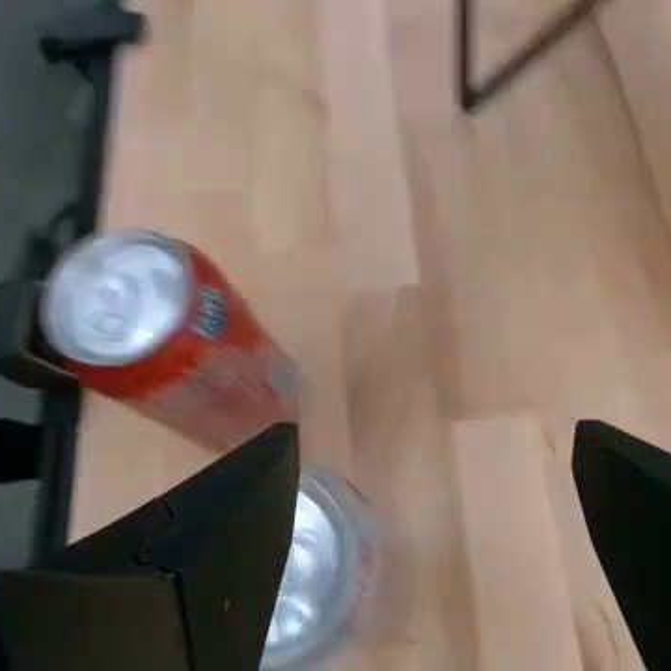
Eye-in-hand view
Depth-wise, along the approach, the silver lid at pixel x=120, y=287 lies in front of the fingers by 11 centimetres.
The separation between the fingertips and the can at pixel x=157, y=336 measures 13 centimetres.
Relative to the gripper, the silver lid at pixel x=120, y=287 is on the left.
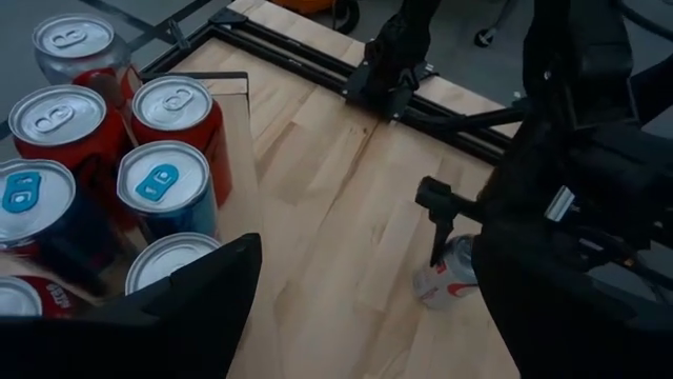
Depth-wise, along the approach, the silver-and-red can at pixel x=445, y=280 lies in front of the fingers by 26 centimetres.
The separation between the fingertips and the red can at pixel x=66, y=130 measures 23 centimetres.
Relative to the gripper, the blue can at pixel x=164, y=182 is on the left.
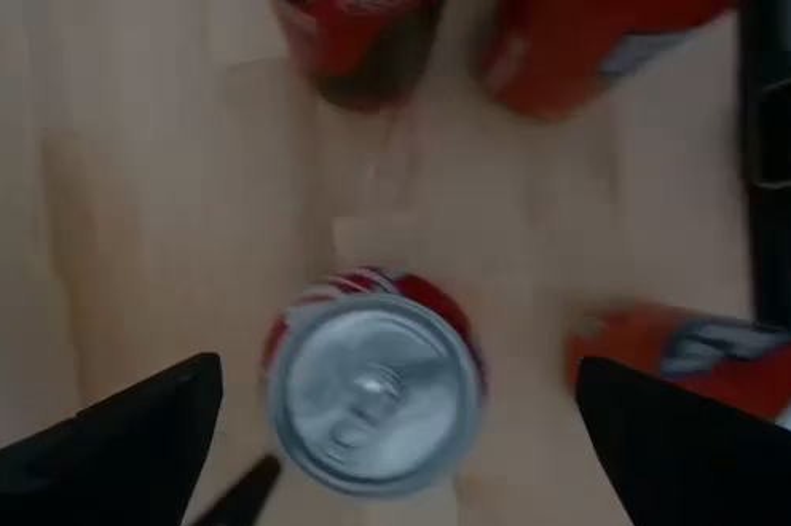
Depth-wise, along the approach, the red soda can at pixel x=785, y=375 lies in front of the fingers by 2 centimetres.
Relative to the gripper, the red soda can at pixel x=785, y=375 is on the right.
